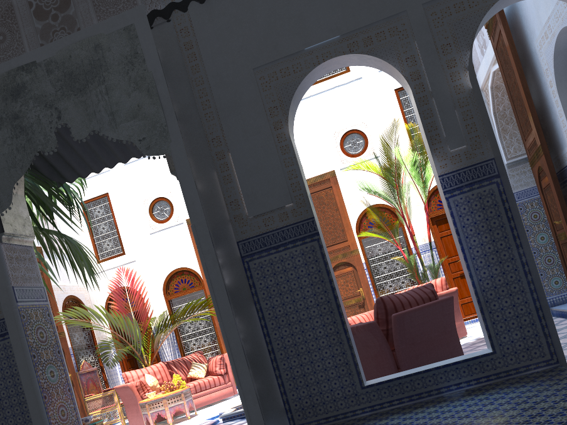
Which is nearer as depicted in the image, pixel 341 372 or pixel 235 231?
pixel 341 372

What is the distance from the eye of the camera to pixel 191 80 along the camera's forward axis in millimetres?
3272

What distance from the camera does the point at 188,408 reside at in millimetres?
5722

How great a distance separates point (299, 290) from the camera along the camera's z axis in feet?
9.76

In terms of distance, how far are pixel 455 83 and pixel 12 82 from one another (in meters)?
2.37

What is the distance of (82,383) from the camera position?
6.94 m

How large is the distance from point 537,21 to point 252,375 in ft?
9.76

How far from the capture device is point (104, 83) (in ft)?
9.98

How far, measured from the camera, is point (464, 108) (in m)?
2.94

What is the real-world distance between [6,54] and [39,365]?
1886 millimetres

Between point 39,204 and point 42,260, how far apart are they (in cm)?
106

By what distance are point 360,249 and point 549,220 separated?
338 centimetres

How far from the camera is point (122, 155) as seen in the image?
4039 millimetres

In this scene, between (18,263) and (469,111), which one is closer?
(469,111)

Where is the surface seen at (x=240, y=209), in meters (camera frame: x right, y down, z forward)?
(-0.24, -0.01, 3.11)

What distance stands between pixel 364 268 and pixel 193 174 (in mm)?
4685

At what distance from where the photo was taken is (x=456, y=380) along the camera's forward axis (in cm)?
274

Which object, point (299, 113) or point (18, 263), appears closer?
point (18, 263)

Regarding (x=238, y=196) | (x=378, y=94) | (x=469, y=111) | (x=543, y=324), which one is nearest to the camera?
(x=543, y=324)

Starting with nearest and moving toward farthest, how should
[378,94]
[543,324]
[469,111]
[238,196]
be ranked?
[543,324] < [469,111] < [238,196] < [378,94]

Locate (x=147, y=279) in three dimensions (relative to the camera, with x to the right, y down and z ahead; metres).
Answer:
(-2.01, 0.98, 8.10)

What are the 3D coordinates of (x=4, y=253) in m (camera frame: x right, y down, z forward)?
(-1.54, 0.23, 3.08)

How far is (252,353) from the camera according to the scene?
299 cm
